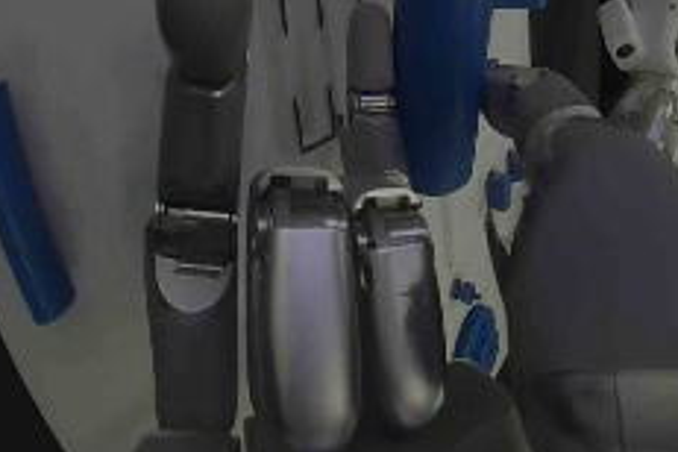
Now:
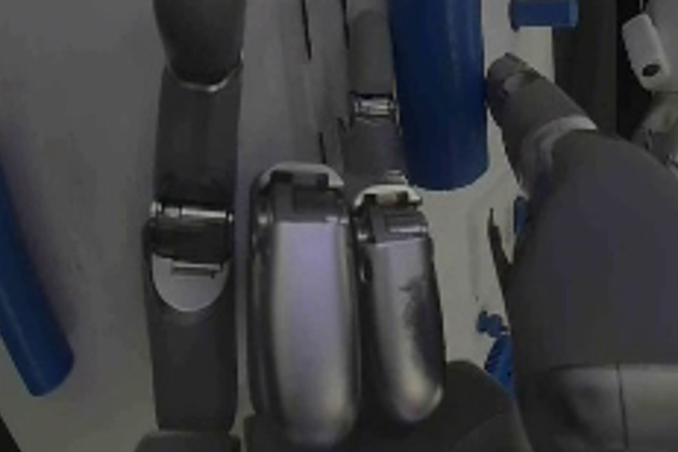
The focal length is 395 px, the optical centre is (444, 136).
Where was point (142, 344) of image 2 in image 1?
[139, 290]
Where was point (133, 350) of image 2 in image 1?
[131, 294]
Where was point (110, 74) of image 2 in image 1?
[114, 49]
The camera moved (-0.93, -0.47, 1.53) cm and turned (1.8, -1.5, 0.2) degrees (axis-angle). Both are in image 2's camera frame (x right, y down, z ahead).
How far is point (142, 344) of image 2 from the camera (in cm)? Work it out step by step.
Same point in image 1: (139, 290)
Lens distortion: too large to triangulate
Depth ≈ 9.0 cm
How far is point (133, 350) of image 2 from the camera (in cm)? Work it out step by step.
Same point in image 1: (131, 294)
Lens distortion: too large to triangulate
Depth ≈ 8.6 cm
